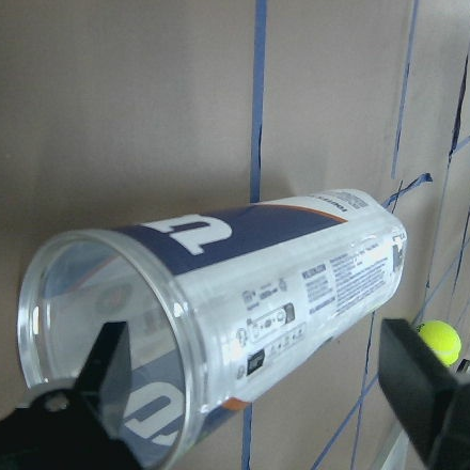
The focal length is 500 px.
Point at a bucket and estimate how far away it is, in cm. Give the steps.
Pixel: (297, 288)
Edge pixels: (151, 222), (275, 383)
Span in pixels = √((275 - 151)² + (383 - 222)²) = 203 px
Real span ≈ 7.0 cm
Depth = focal length · real span / span in pixels = 500 · 7.0 / 203 = 17.2 cm
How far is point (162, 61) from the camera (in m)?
0.199
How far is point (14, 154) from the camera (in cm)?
15.6
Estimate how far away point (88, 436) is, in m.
0.087
